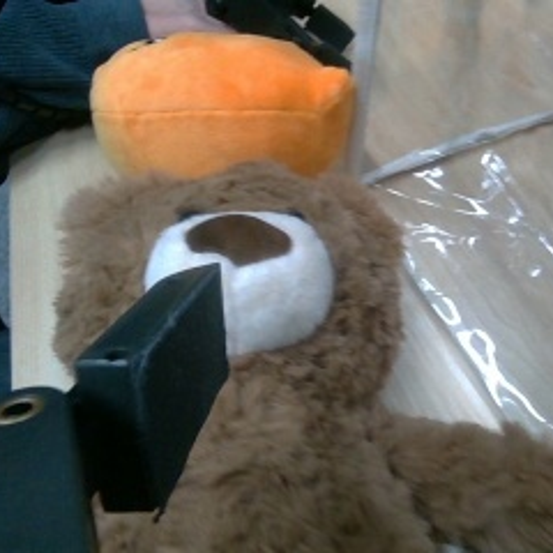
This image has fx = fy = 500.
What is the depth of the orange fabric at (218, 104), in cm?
26.2
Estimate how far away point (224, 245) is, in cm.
16.0
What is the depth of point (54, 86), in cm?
33.9
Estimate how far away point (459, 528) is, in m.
0.164
